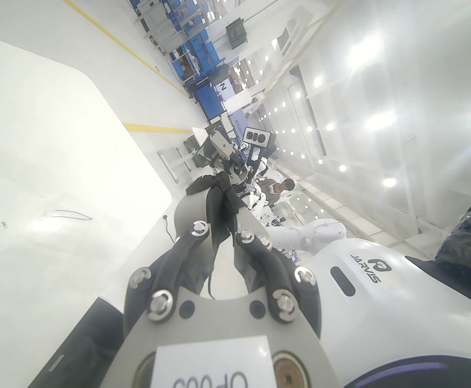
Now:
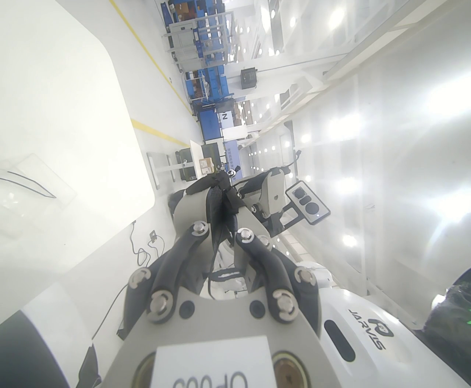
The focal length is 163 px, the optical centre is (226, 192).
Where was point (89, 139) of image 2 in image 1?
[101, 164]
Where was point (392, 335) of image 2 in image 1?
[390, 269]
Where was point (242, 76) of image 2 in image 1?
[229, 34]
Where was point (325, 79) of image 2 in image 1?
[327, 1]
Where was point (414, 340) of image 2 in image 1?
[413, 270]
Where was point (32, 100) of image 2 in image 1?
[49, 150]
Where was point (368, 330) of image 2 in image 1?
[367, 269]
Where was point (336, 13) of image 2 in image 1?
out of view
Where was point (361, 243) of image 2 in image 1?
[404, 181]
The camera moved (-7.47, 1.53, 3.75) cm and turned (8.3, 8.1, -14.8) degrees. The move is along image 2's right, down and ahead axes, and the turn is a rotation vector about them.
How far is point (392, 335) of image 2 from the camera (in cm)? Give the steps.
Match in image 1: (390, 269)
Lens distortion: small
Corrected for the turn = (390, 269) rotated by (-8.3, -8.1, 14.8) degrees = (336, 326)
Shift in x = 336 - 392 = -56 px
Pixels from centre = 336 - 226 = 110 px
Depth = (focal length · move right - pixels from centre · move ahead) / shift = (163 · (-7.47) - 110 · 3.75) / (-56) = (-1217.61 - 412.5) / (-56) = -1630.11 / (-56) = 29.1 cm
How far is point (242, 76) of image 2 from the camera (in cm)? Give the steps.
Match in image 1: (229, 34)
Lens distortion: small
Corrected for the turn = (229, 34) rotated by (-8.3, -8.1, 14.8) degrees = (240, 78)
Shift in x = 240 - 242 = -2 px, too small to triangulate
Depth ≈ 513.0 cm
